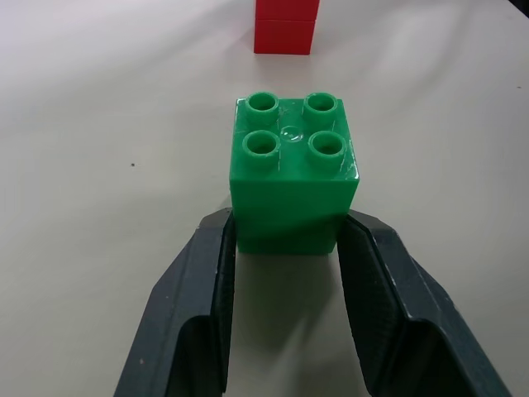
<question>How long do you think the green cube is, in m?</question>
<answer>0.046</answer>
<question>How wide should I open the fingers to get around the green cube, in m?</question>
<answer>0.031</answer>
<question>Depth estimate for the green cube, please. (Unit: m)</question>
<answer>0.077</answer>
